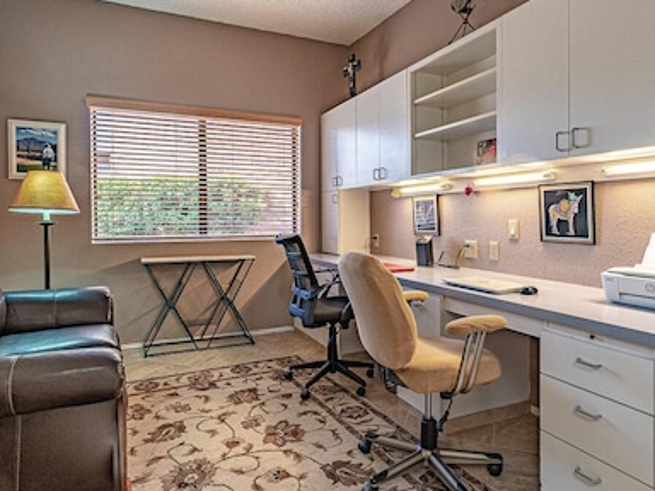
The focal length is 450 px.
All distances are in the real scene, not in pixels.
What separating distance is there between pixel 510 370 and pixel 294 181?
8.61 ft

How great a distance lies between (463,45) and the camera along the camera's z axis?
245cm

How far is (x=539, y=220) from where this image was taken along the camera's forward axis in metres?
2.41

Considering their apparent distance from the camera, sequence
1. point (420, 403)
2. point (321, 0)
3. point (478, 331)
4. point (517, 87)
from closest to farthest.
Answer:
1. point (478, 331)
2. point (517, 87)
3. point (420, 403)
4. point (321, 0)

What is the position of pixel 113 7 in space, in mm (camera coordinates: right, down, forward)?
(-1723, -1932, 3591)

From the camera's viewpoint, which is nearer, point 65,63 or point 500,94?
point 500,94

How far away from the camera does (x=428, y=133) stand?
2845mm

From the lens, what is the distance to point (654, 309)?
1.61 m

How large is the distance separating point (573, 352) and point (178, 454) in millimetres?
1806

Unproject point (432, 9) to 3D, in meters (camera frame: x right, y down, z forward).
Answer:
(0.78, -1.75, 3.20)

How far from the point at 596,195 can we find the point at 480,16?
56.2 inches

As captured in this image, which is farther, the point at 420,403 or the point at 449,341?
the point at 420,403

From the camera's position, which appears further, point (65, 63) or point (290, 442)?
point (65, 63)

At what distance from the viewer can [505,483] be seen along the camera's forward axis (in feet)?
6.29

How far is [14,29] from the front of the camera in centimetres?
335

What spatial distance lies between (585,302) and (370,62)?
2991 millimetres

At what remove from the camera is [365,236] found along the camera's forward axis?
4137mm

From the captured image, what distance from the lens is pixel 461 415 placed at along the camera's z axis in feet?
7.91

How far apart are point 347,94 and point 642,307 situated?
3.42m

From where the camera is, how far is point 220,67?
13.0ft

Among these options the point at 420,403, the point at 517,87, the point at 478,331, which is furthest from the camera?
the point at 420,403

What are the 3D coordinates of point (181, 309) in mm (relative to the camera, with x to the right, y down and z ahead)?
(-1244, 537, 3981)

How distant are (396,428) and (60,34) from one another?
12.1ft
